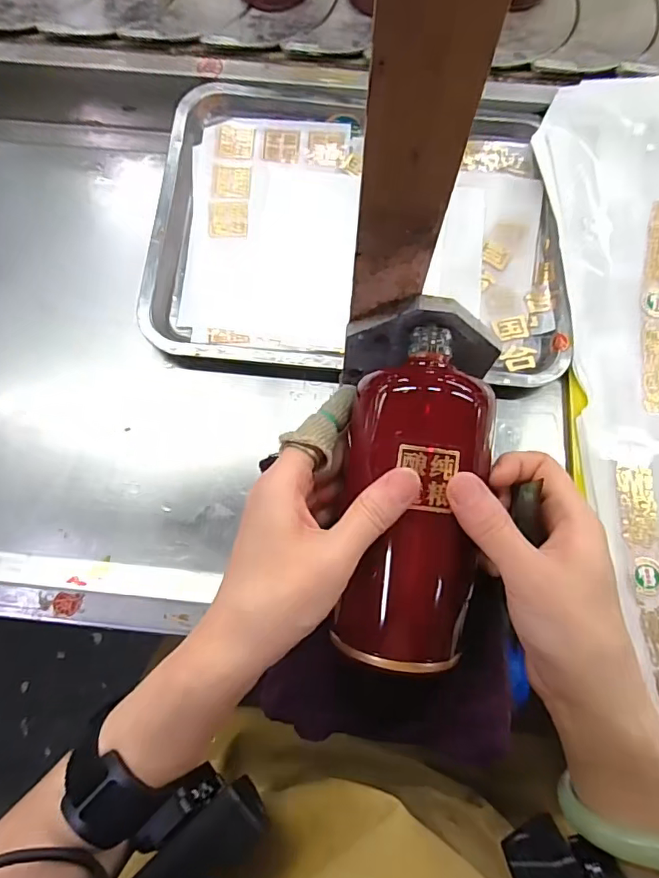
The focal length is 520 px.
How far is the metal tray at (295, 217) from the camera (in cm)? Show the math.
Edge pixels: (148, 246), (566, 283)
True span ≈ 35.6 cm
Apparent span = √((566 - 148)² + (283 - 246)²) = 420 px
Distance = focal length · true span / apparent span = 520 · 35.6 / 420 = 44.1 cm
